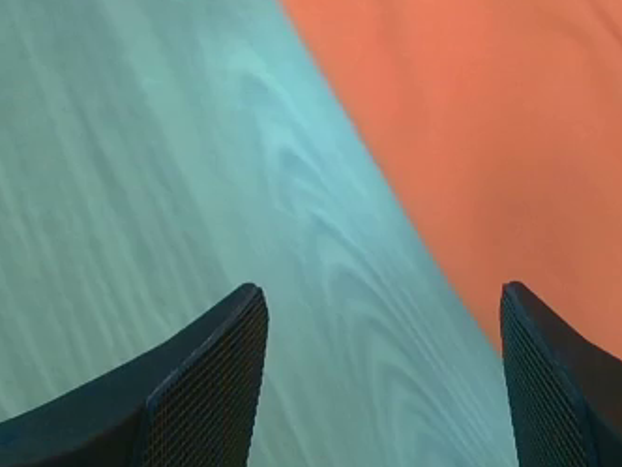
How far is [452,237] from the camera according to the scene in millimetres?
257

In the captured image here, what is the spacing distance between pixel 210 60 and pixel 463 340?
150mm

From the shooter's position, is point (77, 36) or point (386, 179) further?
point (77, 36)

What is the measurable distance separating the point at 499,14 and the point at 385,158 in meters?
0.065

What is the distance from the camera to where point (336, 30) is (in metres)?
0.278

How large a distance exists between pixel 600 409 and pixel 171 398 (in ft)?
0.172

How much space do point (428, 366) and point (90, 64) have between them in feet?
0.634

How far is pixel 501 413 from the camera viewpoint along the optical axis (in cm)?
24.8

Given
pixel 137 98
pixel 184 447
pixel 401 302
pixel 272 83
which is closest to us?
pixel 184 447

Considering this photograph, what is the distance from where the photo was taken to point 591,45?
23.8cm

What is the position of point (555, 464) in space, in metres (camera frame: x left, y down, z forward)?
(-0.032, 0.030, 0.095)

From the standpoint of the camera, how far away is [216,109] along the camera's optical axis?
0.302m

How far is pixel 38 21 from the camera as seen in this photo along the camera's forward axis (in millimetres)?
343

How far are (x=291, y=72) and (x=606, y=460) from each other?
0.777 ft

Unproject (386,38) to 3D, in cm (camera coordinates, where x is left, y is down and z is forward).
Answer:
(-2.8, -7.2, 26.9)

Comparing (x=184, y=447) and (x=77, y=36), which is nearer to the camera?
(x=184, y=447)

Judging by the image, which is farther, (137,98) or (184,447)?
(137,98)

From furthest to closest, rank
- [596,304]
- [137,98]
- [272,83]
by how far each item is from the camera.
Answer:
[137,98], [272,83], [596,304]

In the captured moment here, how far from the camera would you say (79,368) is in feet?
1.059

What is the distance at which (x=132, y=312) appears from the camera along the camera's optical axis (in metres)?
0.313

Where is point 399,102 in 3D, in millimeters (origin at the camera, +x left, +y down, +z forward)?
(-32, -48, 266)

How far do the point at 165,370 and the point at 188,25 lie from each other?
9.15 inches

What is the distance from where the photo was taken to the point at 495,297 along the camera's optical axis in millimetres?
249
